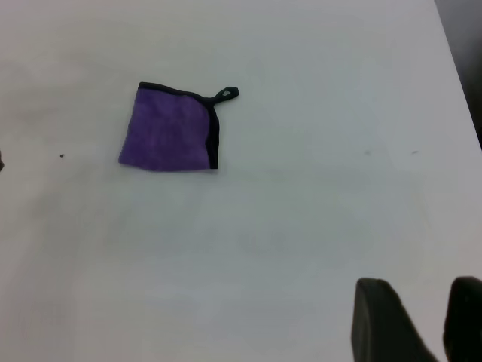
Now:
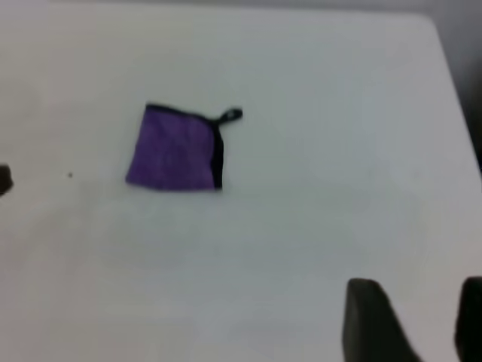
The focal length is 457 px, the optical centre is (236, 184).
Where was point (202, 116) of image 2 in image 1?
[197, 95]
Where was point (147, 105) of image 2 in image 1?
[141, 84]
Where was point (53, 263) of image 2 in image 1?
[46, 246]
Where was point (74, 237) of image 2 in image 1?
[68, 219]
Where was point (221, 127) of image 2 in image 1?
[216, 106]
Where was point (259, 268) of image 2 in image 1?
[256, 249]
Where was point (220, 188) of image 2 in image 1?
[216, 169]
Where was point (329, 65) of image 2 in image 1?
[327, 43]
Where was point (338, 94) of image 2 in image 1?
[337, 72]
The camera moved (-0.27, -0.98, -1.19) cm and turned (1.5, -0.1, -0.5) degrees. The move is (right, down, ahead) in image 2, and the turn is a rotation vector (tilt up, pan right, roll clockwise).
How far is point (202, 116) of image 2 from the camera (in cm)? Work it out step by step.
Match in image 1: (197, 95)
Lens distortion: small
Without the rotation = (197, 95) rotated by (-1.5, 0.1, 0.5) degrees = (199, 107)
Shift in y = 107 - 116 = -9 px, too small to triangulate
Estimated depth ~ 61.3 cm
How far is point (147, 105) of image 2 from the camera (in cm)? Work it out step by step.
Match in image 1: (141, 84)
Lens distortion: small
Without the rotation = (141, 84) rotated by (-1.5, 0.1, 0.5) degrees = (143, 96)
Shift in y = 96 - 105 = -9 px, too small to triangulate
Estimated depth ~ 60.7 cm
